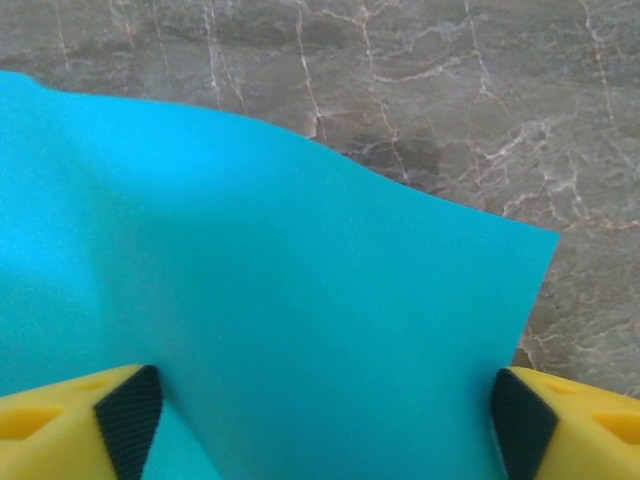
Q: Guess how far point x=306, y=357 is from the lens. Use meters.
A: Roughly 0.094 m.
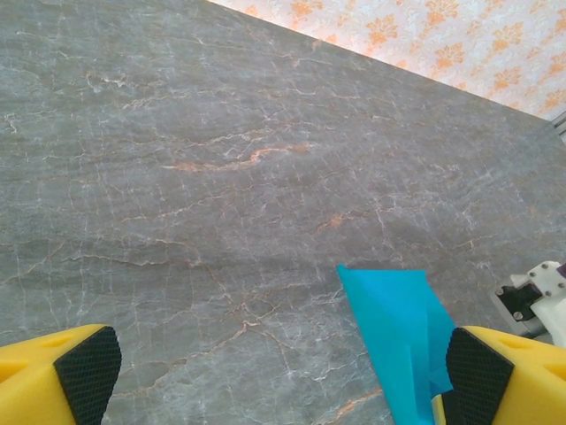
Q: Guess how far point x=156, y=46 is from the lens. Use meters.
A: Roughly 0.421 m.
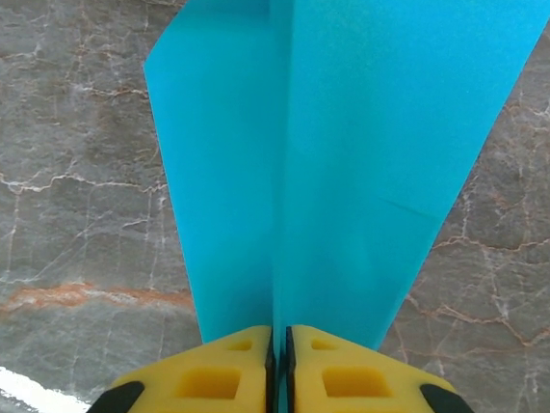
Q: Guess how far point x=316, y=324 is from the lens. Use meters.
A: Roughly 0.095 m.
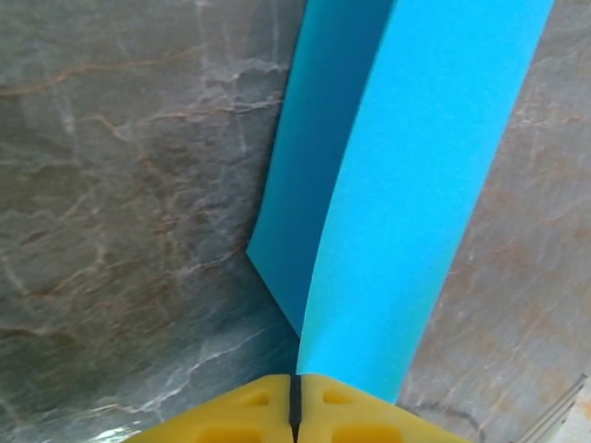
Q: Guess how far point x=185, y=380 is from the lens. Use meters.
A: Roughly 0.102 m.
